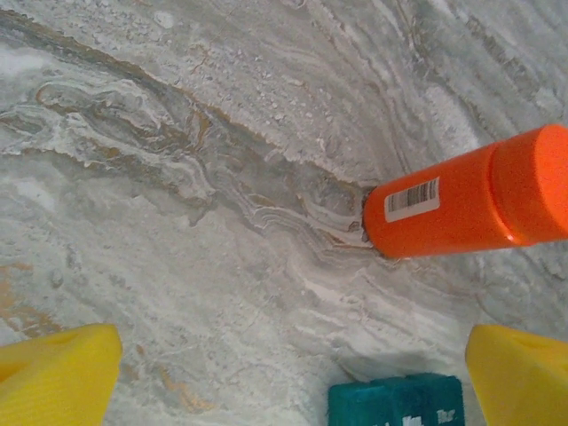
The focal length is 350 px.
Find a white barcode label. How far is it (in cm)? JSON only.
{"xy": [421, 199], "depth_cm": 18.7}
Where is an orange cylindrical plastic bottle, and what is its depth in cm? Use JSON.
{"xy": [498, 195], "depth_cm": 15.1}
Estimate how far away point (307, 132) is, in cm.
22.4
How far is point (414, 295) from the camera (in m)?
0.240
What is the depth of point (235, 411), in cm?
17.1
